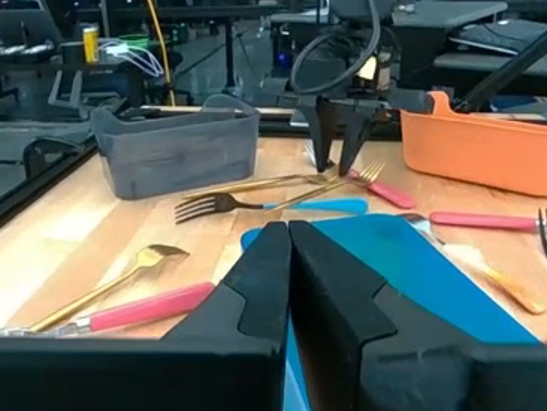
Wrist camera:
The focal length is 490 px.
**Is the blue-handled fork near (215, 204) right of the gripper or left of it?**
Left.

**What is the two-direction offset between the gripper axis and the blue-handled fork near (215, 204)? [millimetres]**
Left by 37 mm and down by 173 mm.

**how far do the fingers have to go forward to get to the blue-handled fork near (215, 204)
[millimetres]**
382 mm.

